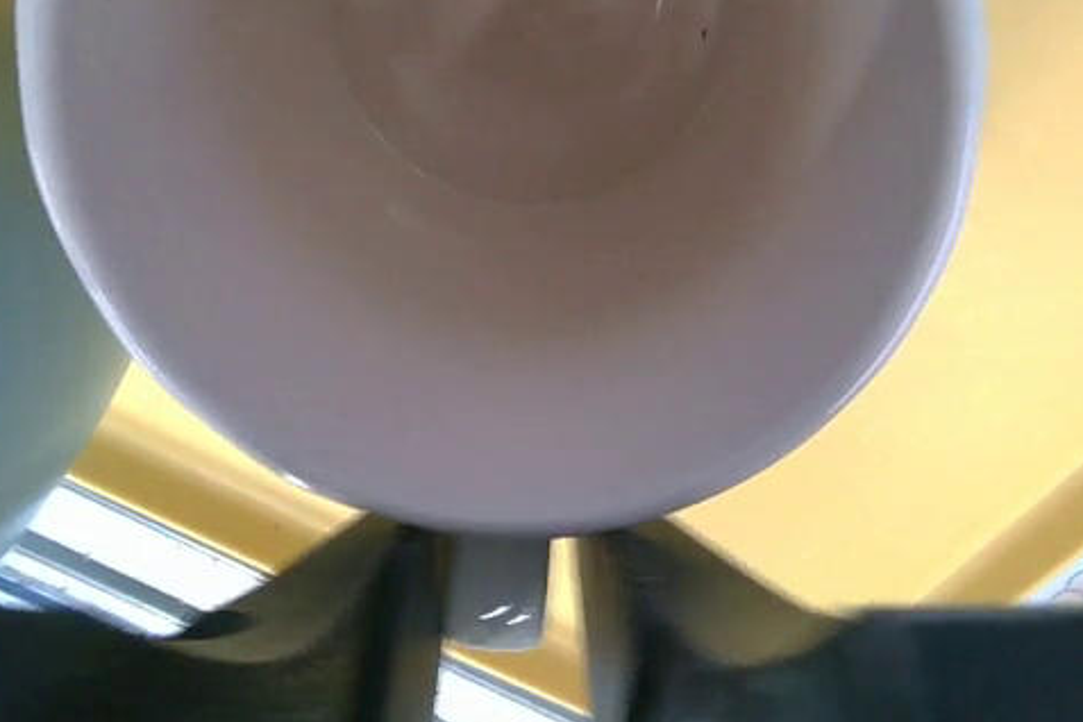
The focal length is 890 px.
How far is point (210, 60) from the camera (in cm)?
10.8
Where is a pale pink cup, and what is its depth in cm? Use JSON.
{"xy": [534, 350], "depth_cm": 11.1}
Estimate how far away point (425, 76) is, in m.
0.149
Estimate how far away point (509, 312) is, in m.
0.119
